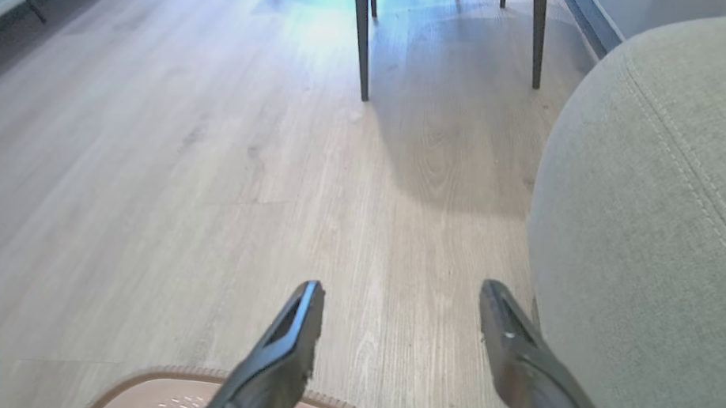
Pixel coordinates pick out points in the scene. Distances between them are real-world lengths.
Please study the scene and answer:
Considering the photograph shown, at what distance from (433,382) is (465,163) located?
1.337 feet

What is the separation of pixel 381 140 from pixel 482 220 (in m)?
0.293

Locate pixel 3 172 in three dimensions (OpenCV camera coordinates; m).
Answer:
(-0.854, -0.073, 0.985)

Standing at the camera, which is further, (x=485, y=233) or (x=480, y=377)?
(x=485, y=233)

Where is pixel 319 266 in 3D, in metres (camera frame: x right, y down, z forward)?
(-0.066, 0.097, 0.613)

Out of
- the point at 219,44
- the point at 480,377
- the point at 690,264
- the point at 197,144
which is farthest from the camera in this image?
the point at 219,44

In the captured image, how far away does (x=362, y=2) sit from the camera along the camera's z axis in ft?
2.709

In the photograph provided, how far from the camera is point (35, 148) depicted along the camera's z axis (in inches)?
40.88

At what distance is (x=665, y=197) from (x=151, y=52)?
4.885 ft

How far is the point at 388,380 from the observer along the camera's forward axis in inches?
18.52

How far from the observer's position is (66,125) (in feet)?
3.571

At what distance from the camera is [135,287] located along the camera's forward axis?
0.651m

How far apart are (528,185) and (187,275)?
586 mm

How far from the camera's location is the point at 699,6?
523 millimetres

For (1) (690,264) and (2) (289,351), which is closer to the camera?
(2) (289,351)

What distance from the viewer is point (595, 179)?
26.7 cm

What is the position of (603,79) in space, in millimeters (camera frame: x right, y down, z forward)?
(195, -101, 304)

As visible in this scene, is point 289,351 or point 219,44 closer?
point 289,351

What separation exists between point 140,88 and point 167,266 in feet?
2.377

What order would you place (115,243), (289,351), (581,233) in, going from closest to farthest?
(289,351), (581,233), (115,243)

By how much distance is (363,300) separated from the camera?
557mm

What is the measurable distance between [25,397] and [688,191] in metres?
0.767

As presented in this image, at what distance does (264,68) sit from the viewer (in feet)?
3.698
